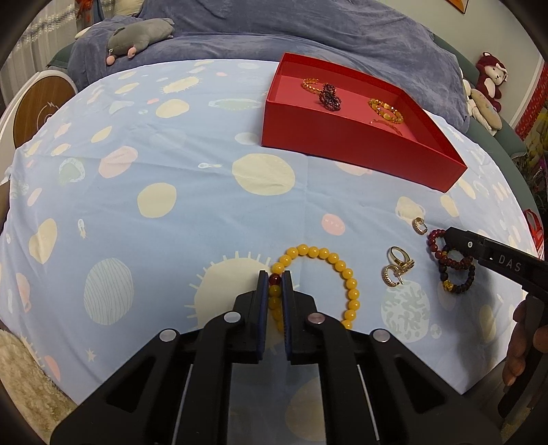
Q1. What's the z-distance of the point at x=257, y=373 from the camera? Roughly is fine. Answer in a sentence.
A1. The camera is separated from the point at x=257, y=373 by 9 centimeters.

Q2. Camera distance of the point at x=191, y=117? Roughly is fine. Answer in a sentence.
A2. Along the camera's viewing axis, the point at x=191, y=117 is 21 centimeters out.

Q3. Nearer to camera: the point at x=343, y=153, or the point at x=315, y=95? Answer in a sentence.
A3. Of the point at x=343, y=153 and the point at x=315, y=95, the camera is closer to the point at x=343, y=153.

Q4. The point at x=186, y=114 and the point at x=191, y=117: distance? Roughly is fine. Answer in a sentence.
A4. As the crow flies, the point at x=186, y=114 to the point at x=191, y=117 is 1 centimeter.

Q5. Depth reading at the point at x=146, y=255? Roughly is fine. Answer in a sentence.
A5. The camera is separated from the point at x=146, y=255 by 12 centimeters.

